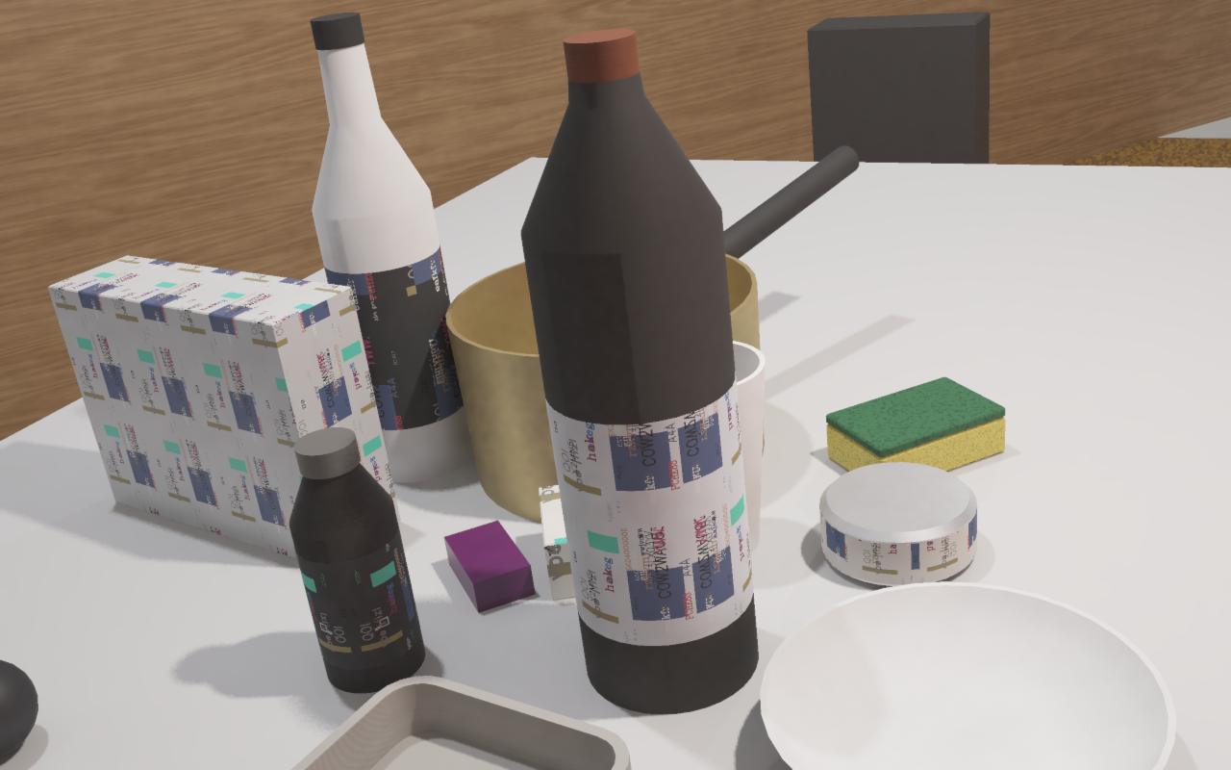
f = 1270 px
The surface at (705, 615) is how far from the camera? A rough figure will do. Spell it out.
Fifty-nine centimetres
Which one is deeper in the image, the sponge at (918, 427) or the bottle at (353, 567)?
The sponge
The block at (489, 566) vs the surface at (27, 365): is the first one farther from the camera? (Y/N)
N
